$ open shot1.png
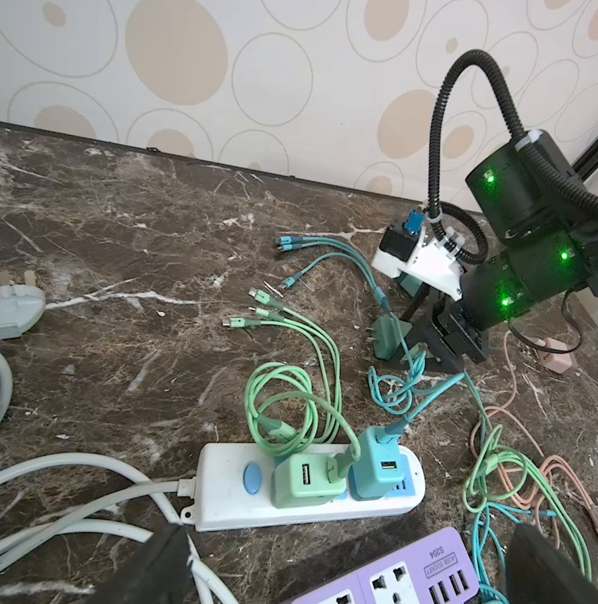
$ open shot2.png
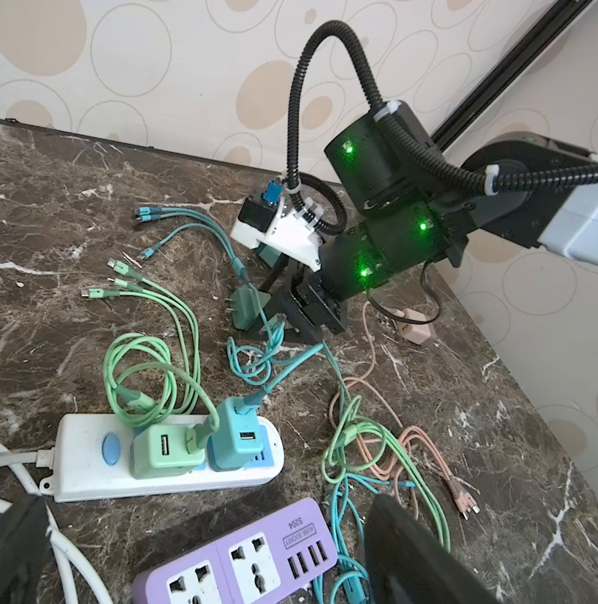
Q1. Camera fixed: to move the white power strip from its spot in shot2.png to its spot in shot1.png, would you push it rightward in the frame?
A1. yes

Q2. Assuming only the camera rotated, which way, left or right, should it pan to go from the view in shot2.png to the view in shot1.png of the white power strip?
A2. left

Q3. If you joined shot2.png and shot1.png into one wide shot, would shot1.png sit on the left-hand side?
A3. yes

